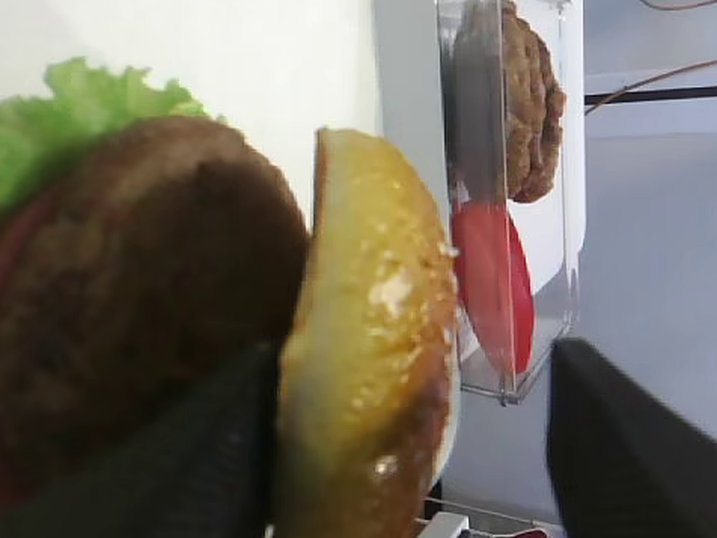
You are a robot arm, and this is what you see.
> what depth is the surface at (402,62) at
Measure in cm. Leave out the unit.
29.0
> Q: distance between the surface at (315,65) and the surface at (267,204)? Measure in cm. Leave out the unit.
10.5
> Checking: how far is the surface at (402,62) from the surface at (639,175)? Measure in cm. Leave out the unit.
133.3
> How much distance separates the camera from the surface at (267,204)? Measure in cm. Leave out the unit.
16.4
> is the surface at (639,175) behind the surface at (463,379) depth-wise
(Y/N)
Y.
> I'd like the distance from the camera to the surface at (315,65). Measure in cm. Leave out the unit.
25.3
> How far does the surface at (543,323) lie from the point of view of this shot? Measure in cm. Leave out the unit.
39.5
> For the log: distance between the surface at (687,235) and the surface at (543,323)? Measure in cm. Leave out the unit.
124.3
